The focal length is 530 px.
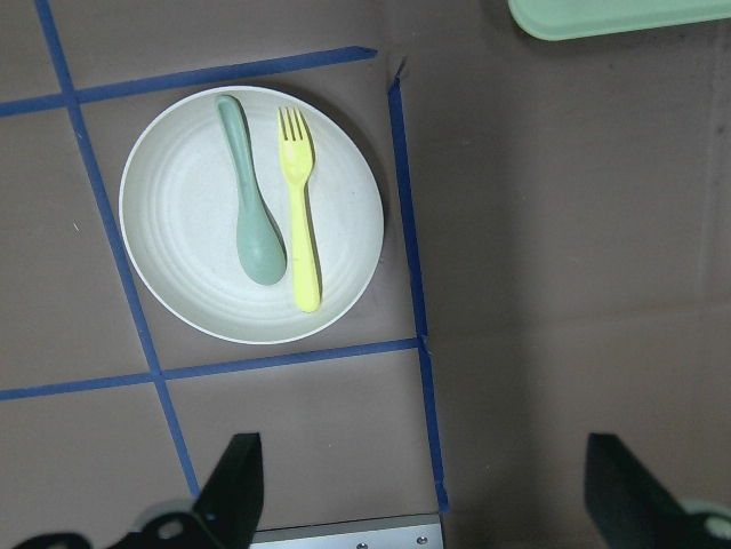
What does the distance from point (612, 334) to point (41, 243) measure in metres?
0.491

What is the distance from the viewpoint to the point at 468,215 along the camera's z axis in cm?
42.8

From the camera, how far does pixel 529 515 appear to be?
1.747 ft

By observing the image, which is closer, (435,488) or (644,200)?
(644,200)

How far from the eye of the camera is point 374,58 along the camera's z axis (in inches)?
15.28

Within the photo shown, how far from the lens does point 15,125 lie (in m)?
0.400

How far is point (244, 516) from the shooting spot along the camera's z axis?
131 millimetres

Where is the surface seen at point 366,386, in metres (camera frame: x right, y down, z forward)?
(-0.004, 0.102, 0.481)

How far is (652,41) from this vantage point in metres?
0.385

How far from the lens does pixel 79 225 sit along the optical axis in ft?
1.406

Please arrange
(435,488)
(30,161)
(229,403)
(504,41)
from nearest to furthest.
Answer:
1. (504,41)
2. (30,161)
3. (229,403)
4. (435,488)

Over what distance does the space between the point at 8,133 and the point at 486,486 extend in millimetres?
517

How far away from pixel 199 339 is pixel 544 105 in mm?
343

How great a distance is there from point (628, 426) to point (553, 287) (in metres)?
0.166

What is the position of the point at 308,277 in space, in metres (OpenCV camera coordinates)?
(-0.050, 0.003, 0.430)

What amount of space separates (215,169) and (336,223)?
104 mm

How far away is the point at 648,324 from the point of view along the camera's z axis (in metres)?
0.462

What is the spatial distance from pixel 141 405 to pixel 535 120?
42.0 centimetres

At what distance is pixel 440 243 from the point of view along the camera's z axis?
0.436 m

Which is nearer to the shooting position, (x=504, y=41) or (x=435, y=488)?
(x=504, y=41)

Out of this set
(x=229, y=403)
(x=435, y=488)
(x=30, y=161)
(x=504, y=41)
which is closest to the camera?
(x=504, y=41)

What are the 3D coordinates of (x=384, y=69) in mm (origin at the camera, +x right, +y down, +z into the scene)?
(10, -151, 391)

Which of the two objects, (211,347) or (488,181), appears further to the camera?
(211,347)
